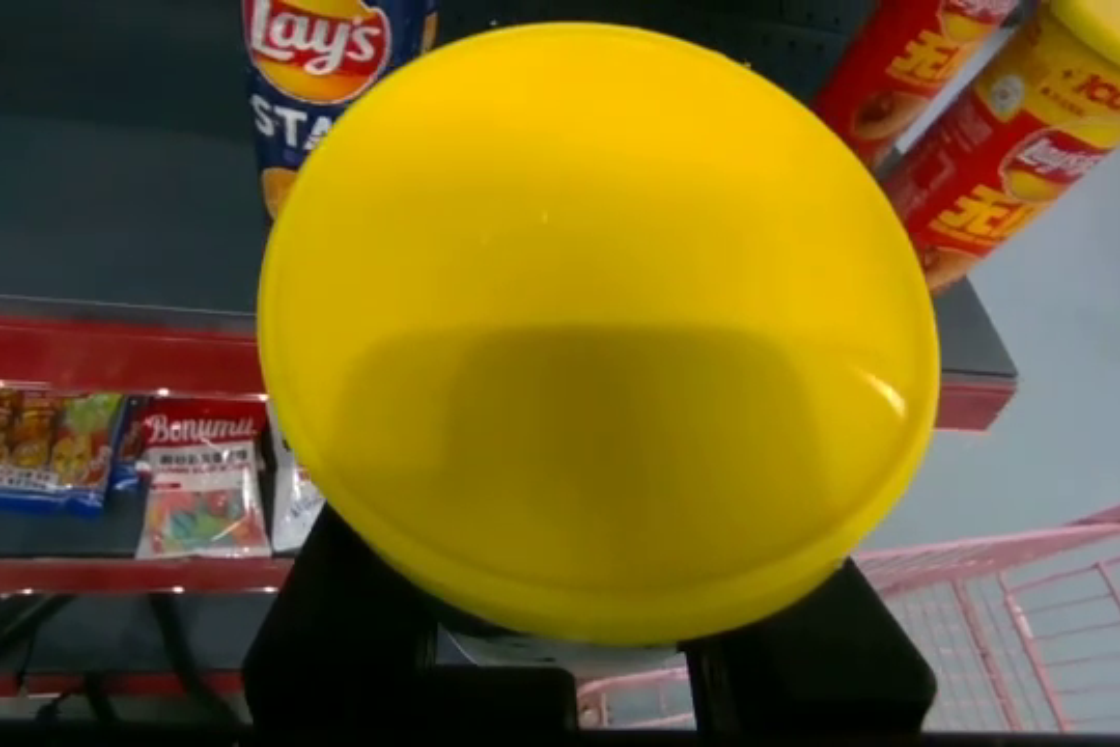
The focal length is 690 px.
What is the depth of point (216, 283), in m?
0.372
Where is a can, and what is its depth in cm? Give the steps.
Pixel: (1054, 104)
Edge pixels: (981, 72), (1076, 182)
Apparent size = sqrt((1076 - 981)^2 + (182 - 72)^2) = 145 px
Physical size: about 7.0 cm
Distance from the camera = focal length * physical size / apparent size = 690 * 7.0 / 145 = 33.3 cm
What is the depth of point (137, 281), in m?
0.364
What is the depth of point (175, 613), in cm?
101.9
